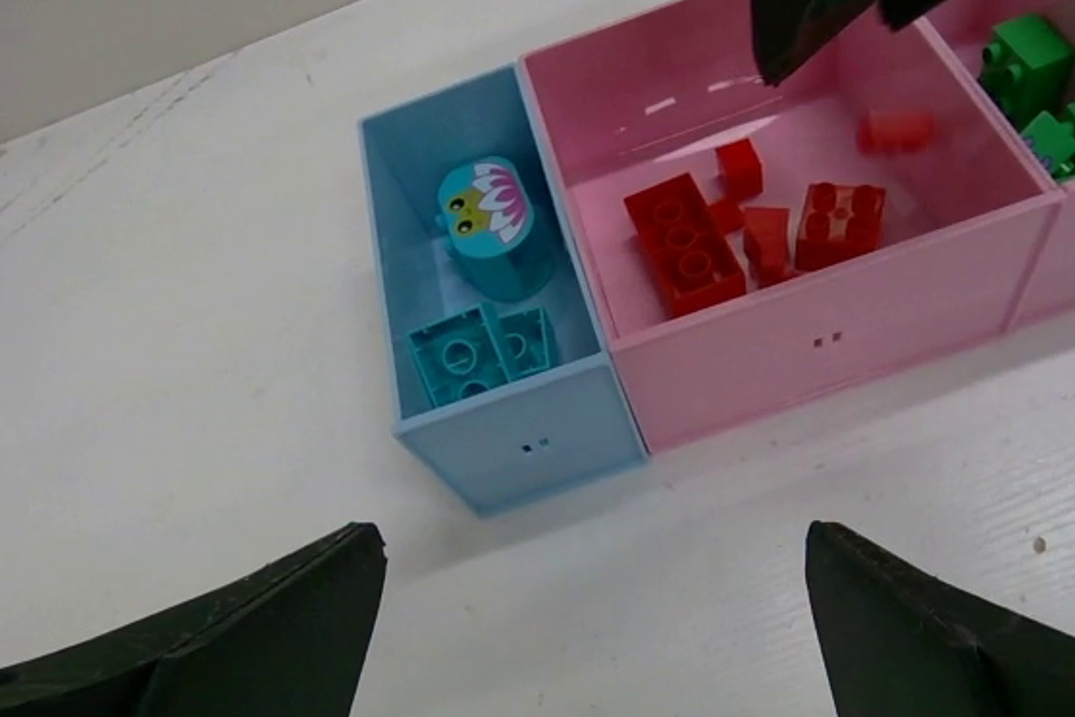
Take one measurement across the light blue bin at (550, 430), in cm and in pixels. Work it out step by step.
Physical size ≈ 18.0 cm
Edges: (404, 104), (538, 499)
Apparent size = √((538 - 404)² + (499 - 104)²) = 417 px
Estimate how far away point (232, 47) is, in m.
0.506
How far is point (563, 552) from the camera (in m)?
0.292
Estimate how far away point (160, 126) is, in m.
0.485
